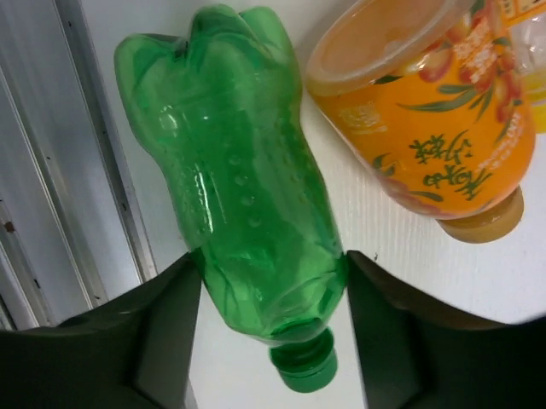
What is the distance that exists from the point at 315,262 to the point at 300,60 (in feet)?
0.29

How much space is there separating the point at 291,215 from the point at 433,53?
65 mm

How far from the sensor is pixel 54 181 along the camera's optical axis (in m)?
0.14

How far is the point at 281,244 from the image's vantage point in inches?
4.74

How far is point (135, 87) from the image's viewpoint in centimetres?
10.7

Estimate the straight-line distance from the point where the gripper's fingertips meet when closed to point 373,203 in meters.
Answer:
0.07

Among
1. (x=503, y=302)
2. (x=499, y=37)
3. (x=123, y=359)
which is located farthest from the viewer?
(x=503, y=302)

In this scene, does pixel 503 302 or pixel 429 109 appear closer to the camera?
pixel 429 109

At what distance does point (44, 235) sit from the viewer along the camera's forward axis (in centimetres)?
15.1

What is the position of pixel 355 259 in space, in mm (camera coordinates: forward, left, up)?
(130, -30, -20)

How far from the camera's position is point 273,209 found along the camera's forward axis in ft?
0.39

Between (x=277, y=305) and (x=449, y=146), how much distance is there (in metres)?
0.08

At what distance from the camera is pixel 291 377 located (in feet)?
0.46

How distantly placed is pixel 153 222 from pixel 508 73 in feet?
0.49

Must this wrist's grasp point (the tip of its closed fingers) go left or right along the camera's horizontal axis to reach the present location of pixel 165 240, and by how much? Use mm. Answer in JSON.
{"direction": "left", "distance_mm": 52}

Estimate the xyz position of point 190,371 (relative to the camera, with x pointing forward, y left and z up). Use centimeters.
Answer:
(18.8, 4.9, -9.3)

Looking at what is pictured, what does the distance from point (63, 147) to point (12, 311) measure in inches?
3.34

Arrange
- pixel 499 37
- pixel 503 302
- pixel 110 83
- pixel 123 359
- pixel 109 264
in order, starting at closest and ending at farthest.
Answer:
pixel 123 359
pixel 499 37
pixel 110 83
pixel 109 264
pixel 503 302

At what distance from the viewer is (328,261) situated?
0.13 m

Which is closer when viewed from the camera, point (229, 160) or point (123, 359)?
point (123, 359)

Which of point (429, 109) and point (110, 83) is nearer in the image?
point (429, 109)

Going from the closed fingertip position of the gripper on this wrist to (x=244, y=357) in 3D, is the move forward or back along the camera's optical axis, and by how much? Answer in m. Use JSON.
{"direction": "forward", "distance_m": 0.044}

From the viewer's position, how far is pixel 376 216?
181mm

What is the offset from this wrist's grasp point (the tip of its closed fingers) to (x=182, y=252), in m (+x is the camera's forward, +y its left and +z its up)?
(0.017, 0.045, 0.001)

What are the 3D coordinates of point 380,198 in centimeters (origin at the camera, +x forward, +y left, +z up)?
(17.8, -5.5, 0.5)

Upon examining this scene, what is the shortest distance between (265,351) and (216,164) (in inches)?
5.03

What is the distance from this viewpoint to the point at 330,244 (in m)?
0.13
